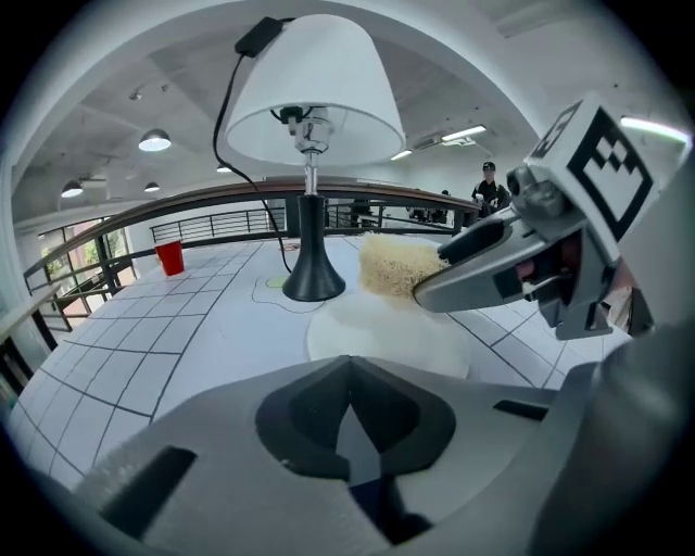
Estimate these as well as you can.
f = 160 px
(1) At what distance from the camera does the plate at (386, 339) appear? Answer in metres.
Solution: 0.148 m.
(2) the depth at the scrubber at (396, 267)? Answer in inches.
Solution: Roughly 5.1 in.
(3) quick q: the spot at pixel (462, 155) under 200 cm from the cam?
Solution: No
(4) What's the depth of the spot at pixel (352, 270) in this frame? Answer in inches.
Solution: I'd estimate 12.3 in.
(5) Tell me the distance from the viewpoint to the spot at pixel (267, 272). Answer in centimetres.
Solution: 29.5 cm or so.
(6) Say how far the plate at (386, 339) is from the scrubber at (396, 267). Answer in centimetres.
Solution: ~7.0 cm
